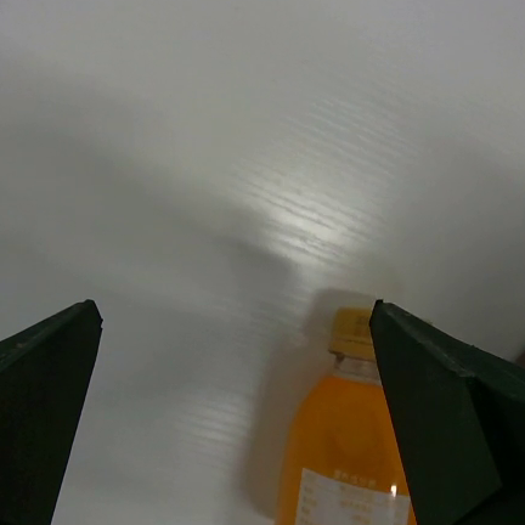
**Give the distance from the end effector fingertips to the orange bottle.**
7.9 centimetres

